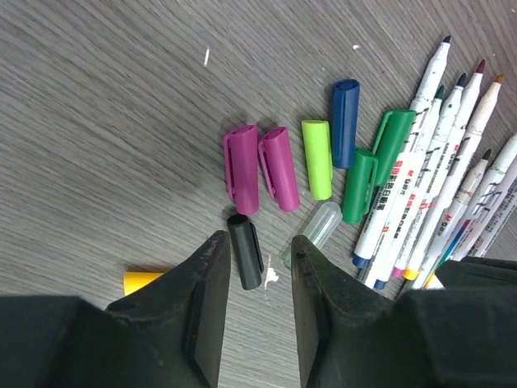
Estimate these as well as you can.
How far would my fingertips travel in a straight line to get to the yellow cap at 411,274?
A) 603 mm B) 1277 mm C) 134 mm D) 285 mm
=> C)
Determine how far the end effector tips are from the purple cap at 273,145.
A) 20 mm B) 90 mm C) 43 mm D) 189 mm
=> C)
Estimate the distance from the fingertips to the green cap at 362,172.
A) 69 mm B) 8 mm C) 33 mm D) 16 mm
=> A)
